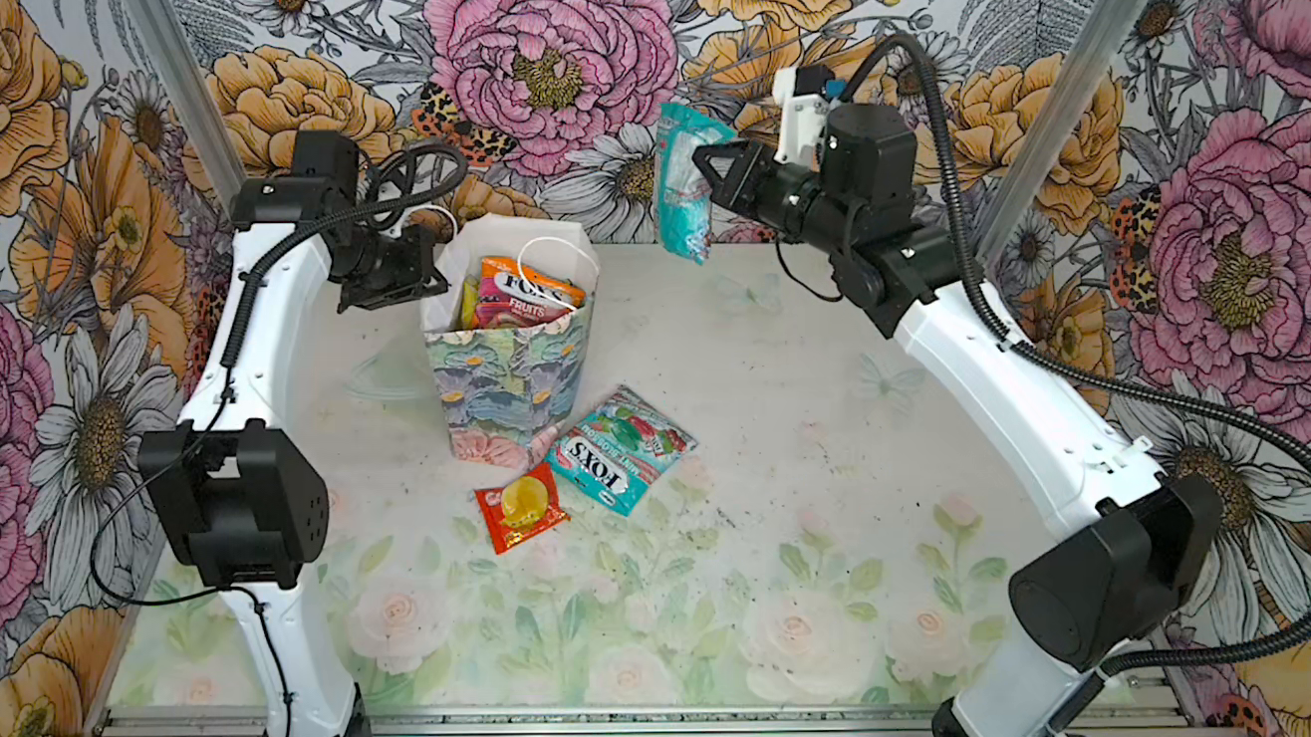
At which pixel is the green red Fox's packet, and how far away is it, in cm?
(618, 453), 96.8 cm
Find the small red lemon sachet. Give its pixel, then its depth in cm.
(515, 512), 93.9 cm
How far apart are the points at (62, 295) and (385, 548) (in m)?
0.45
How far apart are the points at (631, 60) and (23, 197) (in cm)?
71.0
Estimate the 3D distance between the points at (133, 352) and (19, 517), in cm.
24.4
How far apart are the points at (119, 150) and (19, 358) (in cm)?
28.5
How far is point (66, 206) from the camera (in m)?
0.81
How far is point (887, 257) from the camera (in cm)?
56.1
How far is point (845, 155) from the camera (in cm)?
57.5
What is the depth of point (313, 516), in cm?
55.2
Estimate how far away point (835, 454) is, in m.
1.01
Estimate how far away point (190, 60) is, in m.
1.00
